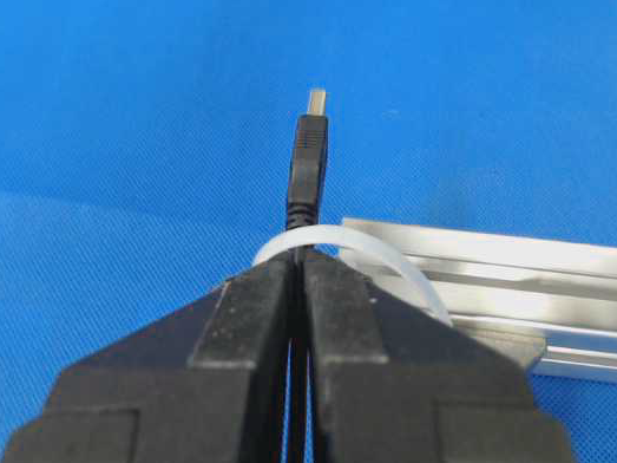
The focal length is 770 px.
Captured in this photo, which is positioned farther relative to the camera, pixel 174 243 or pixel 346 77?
pixel 346 77

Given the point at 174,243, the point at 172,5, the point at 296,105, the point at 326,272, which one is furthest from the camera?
the point at 172,5

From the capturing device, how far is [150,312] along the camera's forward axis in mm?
217

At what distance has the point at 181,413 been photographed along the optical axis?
3.18 inches

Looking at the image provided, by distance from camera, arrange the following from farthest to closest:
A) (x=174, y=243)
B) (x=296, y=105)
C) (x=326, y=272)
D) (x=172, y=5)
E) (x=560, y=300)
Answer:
1. (x=172, y=5)
2. (x=296, y=105)
3. (x=174, y=243)
4. (x=560, y=300)
5. (x=326, y=272)

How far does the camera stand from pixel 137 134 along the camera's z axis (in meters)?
0.251

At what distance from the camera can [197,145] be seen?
0.821ft

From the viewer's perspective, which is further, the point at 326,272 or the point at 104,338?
the point at 104,338

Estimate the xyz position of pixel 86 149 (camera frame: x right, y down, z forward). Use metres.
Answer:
(-0.072, -0.026, 0.247)

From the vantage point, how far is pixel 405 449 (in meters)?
0.078

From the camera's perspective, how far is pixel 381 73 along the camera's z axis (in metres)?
0.270

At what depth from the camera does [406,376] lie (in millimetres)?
89

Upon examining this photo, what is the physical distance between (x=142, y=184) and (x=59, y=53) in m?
0.066

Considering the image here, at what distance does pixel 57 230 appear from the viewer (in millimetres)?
230

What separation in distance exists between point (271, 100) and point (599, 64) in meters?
0.120

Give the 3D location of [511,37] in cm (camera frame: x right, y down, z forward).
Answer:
(7.5, -7.2, 28.3)

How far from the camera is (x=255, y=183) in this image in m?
0.243

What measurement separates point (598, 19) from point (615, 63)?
0.075 feet

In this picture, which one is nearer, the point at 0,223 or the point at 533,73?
the point at 0,223

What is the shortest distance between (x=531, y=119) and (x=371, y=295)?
16.4 cm

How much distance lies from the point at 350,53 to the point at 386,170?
5.3cm

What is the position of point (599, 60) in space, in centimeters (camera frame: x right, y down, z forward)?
(10.6, -6.2, 27.9)

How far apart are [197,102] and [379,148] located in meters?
0.064
